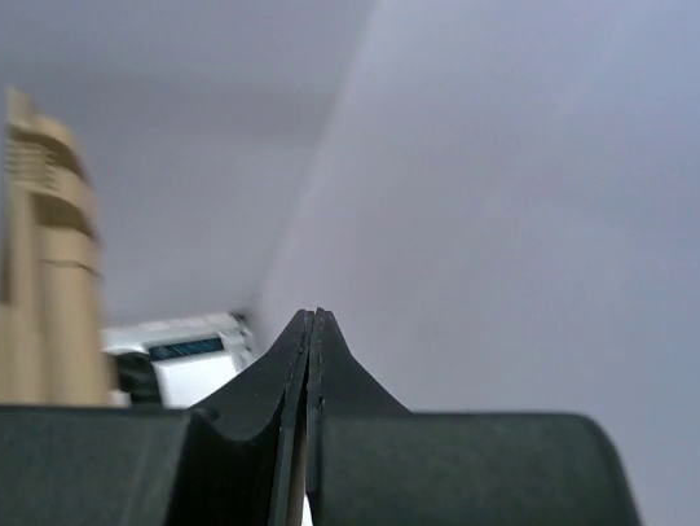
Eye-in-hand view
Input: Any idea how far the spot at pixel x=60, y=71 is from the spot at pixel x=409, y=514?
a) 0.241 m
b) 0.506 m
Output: b)
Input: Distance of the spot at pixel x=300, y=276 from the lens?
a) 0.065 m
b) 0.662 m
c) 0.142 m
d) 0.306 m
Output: b)
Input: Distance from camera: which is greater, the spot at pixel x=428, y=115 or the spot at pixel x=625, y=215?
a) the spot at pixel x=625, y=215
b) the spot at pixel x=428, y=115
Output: b)
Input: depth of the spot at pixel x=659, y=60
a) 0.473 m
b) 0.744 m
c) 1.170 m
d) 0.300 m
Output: d)
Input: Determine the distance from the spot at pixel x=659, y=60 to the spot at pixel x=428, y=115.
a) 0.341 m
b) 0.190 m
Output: b)
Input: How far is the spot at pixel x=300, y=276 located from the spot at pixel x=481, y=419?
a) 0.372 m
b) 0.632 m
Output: b)
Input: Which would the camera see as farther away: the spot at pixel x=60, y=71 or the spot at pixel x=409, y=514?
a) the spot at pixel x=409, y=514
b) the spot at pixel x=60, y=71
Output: b)
